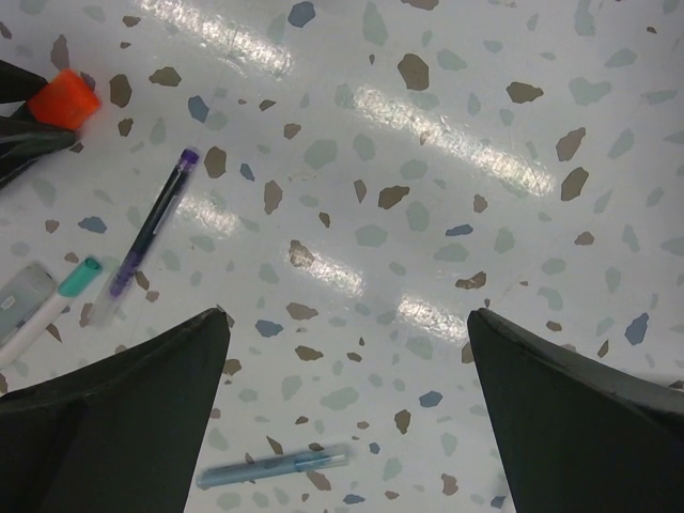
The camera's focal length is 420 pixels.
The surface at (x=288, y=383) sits 295 millimeters from the camera.
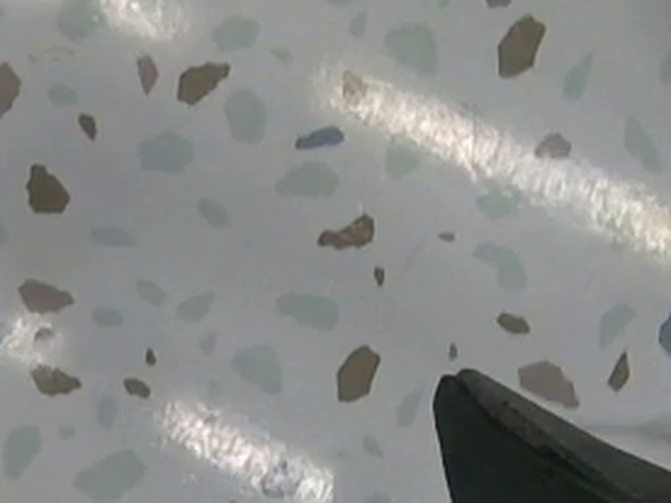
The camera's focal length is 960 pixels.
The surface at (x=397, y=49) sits 325 millimeters from the camera.
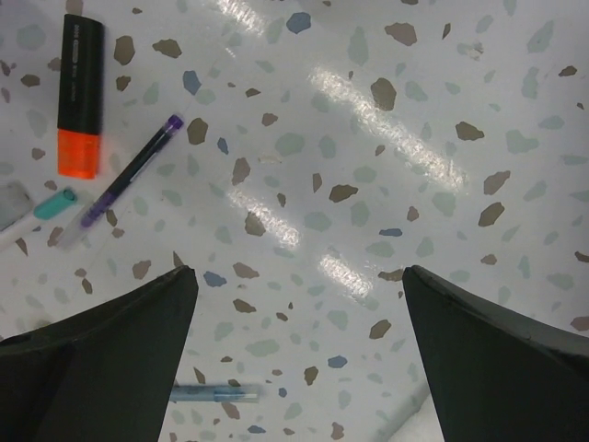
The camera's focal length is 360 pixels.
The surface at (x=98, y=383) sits 78 millimeters from the camera.
